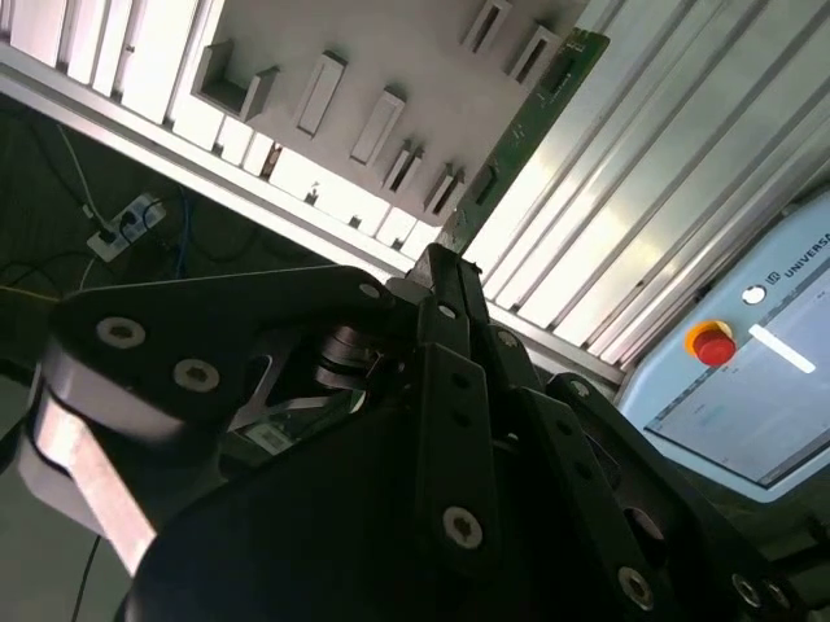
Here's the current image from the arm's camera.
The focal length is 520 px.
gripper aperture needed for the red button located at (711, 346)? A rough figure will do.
1 inch
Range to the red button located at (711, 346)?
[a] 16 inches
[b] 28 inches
a
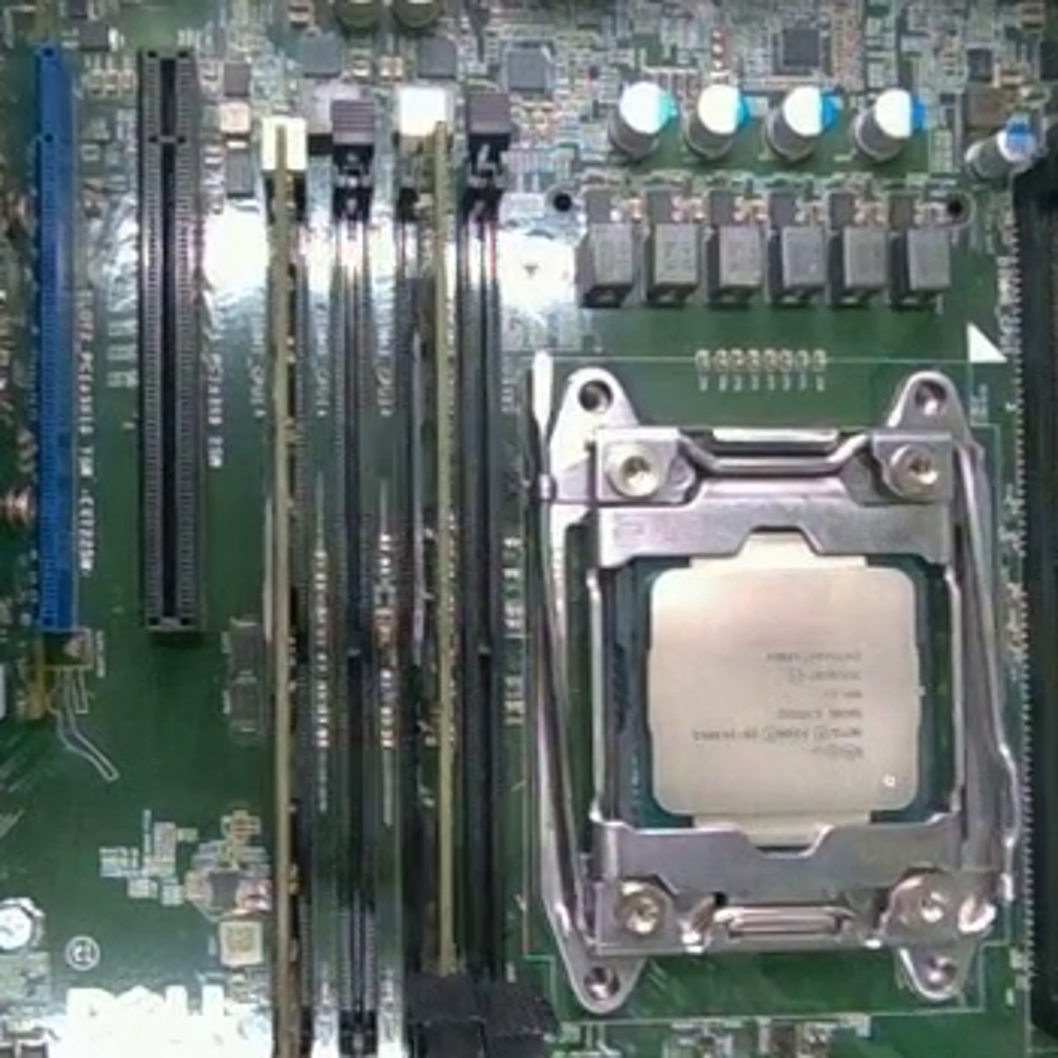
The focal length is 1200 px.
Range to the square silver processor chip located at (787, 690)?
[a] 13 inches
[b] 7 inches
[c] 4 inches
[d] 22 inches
b
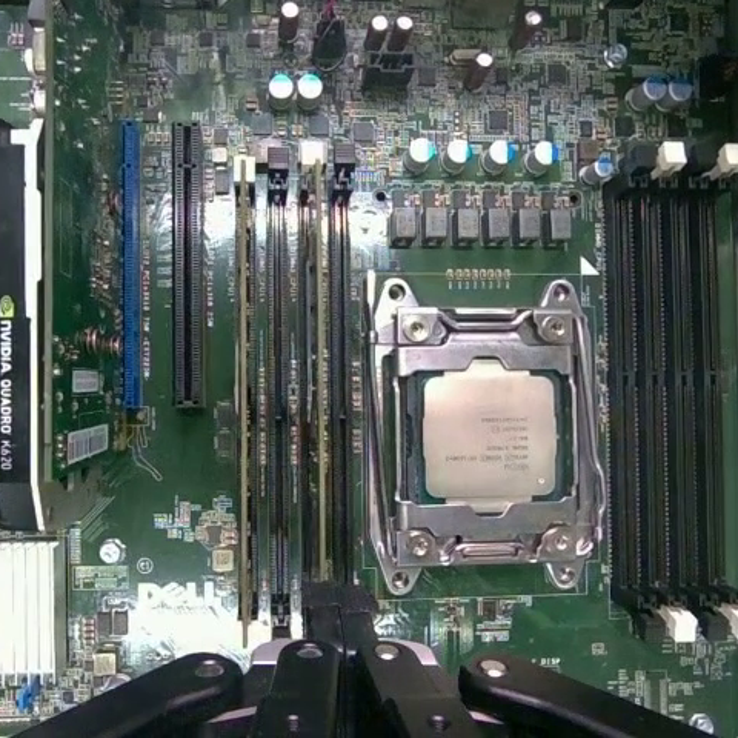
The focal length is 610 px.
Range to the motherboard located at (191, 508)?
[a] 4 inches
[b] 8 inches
b
